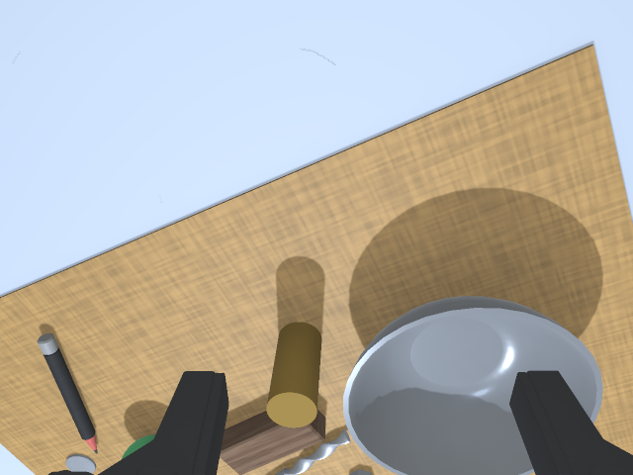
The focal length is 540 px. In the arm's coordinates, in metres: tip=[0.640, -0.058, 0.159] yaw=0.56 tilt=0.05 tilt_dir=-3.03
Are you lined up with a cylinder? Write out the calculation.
Cylinder: at (296, 376)
Going straight down, the gripper lands at: (358, 121)
Offset right in the image ~ -0.030 m
Offset up in the image ~ -0.123 m
Image right, in the arm's axes = (cos(yaw), sin(yaw)) = (cos(0.56), sin(0.56)) = (0.847, 0.531)
Image up, in the arm's axes = (-sin(yaw), cos(yaw)) = (-0.531, 0.847)
Move = offset right * image right + offset up * image up = -0.030 * (0.847, 0.531) + (-0.123) * (-0.531, 0.847) = (0.040, -0.120) m
Target = tip + move = (0.640, -0.058) + (0.040, -0.120) = (0.680, -0.178) m
Length of the move = sqrt(0.040**2 + (-0.120)**2) = 0.126 m
Lined up (within 0.02 m)? 0.126 >= 0.02, so no
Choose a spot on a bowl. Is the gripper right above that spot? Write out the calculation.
Bowl: at (459, 386)
Going straight down, the gripper lands at: (358, 121)
Offset right in the image ~ 0.068 m
Offset up in the image ~ -0.169 m
Image right, in the arm's axes = (cos(yaw), sin(yaw)) = (cos(0.56), sin(0.56)) = (0.847, 0.531)
Image up, in the arm's axes = (-sin(yaw), cos(yaw)) = (-0.531, 0.847)
Move = offset right * image right + offset up * image up = 0.068 * (0.847, 0.531) + (-0.169) * (-0.531, 0.847) = (0.147, -0.107) m
Target = tip + move = (0.640, -0.058) + (0.147, -0.107) = (0.787, -0.165) m
Length of the move = sqrt(0.147**2 + (-0.107)**2) = 0.182 m
Lined up (within 0.02 m)? 0.182 >= 0.02, so no
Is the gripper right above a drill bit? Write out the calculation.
Drill bit: at (317, 455)
Going straight down, the gripper lands at: (358, 121)
Offset right in the image ~ -0.021 m
Offset up in the image ~ -0.236 m
Image right, in the arm's axes = (cos(yaw), sin(yaw)) = (cos(0.56), sin(0.56)) = (0.847, 0.531)
Image up, in the arm's axes = (-sin(yaw), cos(yaw)) = (-0.531, 0.847)
Move = offset right * image right + offset up * image up = -0.021 * (0.847, 0.531) + (-0.236) * (-0.531, 0.847) = (0.108, -0.211) m
Target = tip + move = (0.640, -0.058) + (0.108, -0.211) = (0.748, -0.269) m
Length of the move = sqrt(0.108**2 + (-0.211)**2) = 0.237 m
Lined up (within 0.02 m)? 0.237 >= 0.02, so no
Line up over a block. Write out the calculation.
Block: at (267, 441)
Going straight down, the gripper lands at: (358, 121)
Offset right in the image ~ -0.053 m
Offset up in the image ~ -0.207 m
Image right, in the arm's axes = (cos(yaw), sin(yaw)) = (cos(0.56), sin(0.56)) = (0.847, 0.531)
Image up, in the arm's axes = (-sin(yaw), cos(yaw)) = (-0.531, 0.847)
Move = offset right * image right + offset up * image up = -0.053 * (0.847, 0.531) + (-0.207) * (-0.531, 0.847) = (0.065, -0.203) m
Target = tip + move = (0.640, -0.058) + (0.065, -0.203) = (0.705, -0.261) m
Length of the move = sqrt(0.065**2 + (-0.203)**2) = 0.213 m
Lined up to begin with (within 0.02 m)? 0.213 >= 0.02, so no
